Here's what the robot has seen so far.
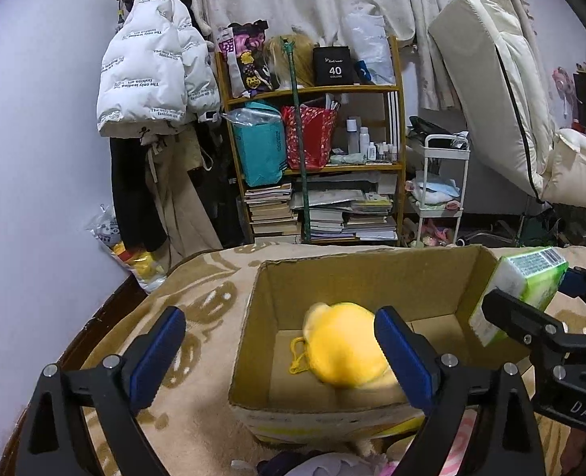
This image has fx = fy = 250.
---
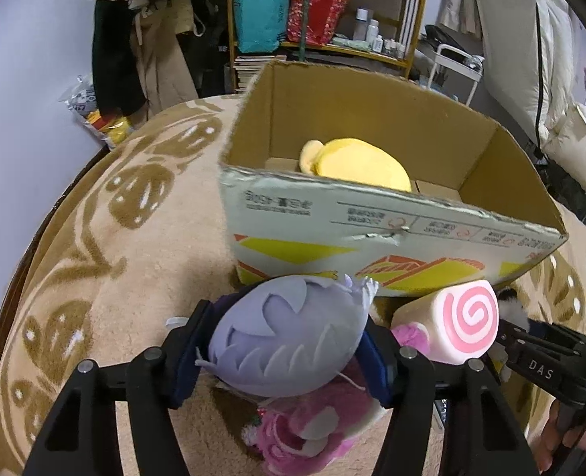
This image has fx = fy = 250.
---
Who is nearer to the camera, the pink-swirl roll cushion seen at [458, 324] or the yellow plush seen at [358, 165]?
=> Closer: the pink-swirl roll cushion
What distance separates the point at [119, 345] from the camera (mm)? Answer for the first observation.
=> Close to 308 millimeters.
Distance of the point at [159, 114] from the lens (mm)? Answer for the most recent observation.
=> It's about 375 millimeters away.
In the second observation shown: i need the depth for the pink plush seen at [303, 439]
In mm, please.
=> 90 millimeters from the camera.
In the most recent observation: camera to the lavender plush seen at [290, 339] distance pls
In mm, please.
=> It's about 76 millimeters away.
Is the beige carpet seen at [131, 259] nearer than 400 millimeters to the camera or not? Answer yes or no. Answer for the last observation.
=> Yes
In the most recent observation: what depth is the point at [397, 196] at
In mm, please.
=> Approximately 84 millimeters.
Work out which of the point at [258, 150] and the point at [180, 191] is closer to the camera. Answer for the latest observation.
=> Looks like the point at [258, 150].
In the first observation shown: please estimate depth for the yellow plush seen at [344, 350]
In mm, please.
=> About 212 millimeters.
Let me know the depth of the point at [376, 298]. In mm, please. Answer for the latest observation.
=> The point at [376, 298] sits about 181 millimeters away.
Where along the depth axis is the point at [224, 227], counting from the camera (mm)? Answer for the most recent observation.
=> That's 207 millimeters.
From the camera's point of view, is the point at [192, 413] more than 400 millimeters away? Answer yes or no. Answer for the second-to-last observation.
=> No
